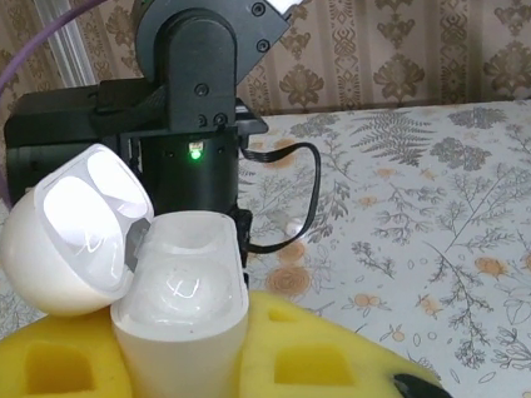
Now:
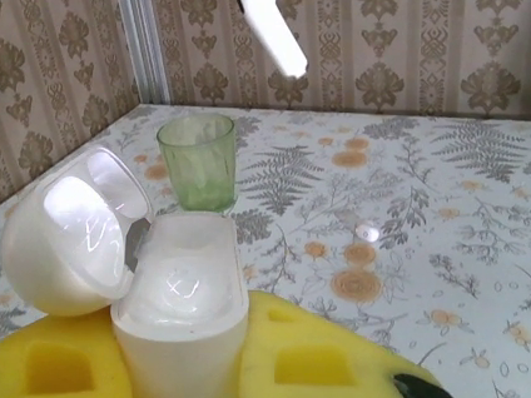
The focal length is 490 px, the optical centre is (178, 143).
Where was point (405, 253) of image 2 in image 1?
[330, 244]
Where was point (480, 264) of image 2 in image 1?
[395, 246]
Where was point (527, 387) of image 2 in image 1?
[436, 352]
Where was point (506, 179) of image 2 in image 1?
[416, 163]
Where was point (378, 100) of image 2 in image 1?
[303, 100]
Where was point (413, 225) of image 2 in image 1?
[337, 217]
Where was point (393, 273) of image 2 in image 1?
[321, 265]
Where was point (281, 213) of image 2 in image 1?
hidden
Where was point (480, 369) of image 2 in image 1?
[396, 343]
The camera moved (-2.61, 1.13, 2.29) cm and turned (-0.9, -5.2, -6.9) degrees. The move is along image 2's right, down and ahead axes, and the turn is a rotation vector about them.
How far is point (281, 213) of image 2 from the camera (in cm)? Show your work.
Match in image 1: hidden, so can't triangulate
Estimated depth ≈ 51.4 cm
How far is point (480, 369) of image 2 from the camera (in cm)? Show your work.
Match in image 1: (396, 343)
Lens distortion: small
Without the rotation = (396, 343) rotated by (0.9, 5.2, 6.9) degrees = (423, 371)
Disparity in x = 423 - 480 = -57 px
Pixels from centre = 423 - 178 = 245 px
Depth = (focal length × move right - pixels from centre × move ahead) / disparity = (490 × (-2.61) - 245 × 2.29) / (-57) = (-1278.9 - 561.05) / (-57) = -1839.95 / (-57) = 32.3 cm
